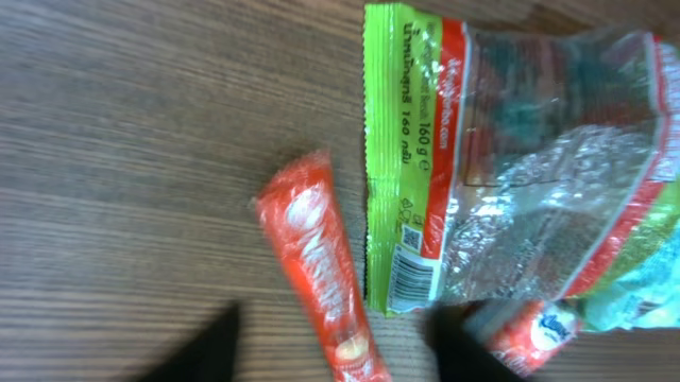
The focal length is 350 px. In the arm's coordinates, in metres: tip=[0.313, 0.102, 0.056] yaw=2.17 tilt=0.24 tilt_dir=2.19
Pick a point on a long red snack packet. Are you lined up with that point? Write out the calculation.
Long red snack packet: at (301, 219)
Spot straight below the gripper: (311, 237)
Error right in the picture ≈ -0.004 m
Error up in the picture ≈ 0.009 m
Picture right, in the arm's axes = (cos(yaw), sin(yaw)) = (cos(2.17), sin(2.17)) = (-0.564, 0.826)
Picture up, in the arm's axes = (-sin(yaw), cos(yaw)) = (-0.826, -0.564)
Move = error right × picture right + error up × picture up = -0.004 × (-0.564, 0.826) + 0.009 × (-0.826, -0.564) = (-0.005, -0.008) m
Goal = tip + move = (0.313, 0.102) + (-0.005, -0.008) = (0.308, 0.094) m
Length of the move = √((-0.005)² + (-0.008)²) = 0.009 m
Lined up (within 0.02 m)? 0.009 < 0.02, so yes
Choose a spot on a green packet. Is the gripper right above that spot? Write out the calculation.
Green packet: at (502, 107)
Spot straight below the gripper: (311, 237)
Error right in the picture ≈ 0.066 m
Error up in the picture ≈ 0.048 m
Picture right, in the arm's axes = (cos(yaw), sin(yaw)) = (cos(2.17), sin(2.17)) = (-0.564, 0.826)
Picture up, in the arm's axes = (-sin(yaw), cos(yaw)) = (-0.826, -0.564)
Move = error right × picture right + error up × picture up = 0.066 × (-0.564, 0.826) + 0.048 × (-0.826, -0.564) = (-0.077, 0.027) m
Goal = tip + move = (0.313, 0.102) + (-0.077, 0.027) = (0.236, 0.129) m
Length of the move = √((-0.077)² + 0.027²) = 0.082 m
Lined up (within 0.02 m)? 0.082 ≥ 0.02, so no
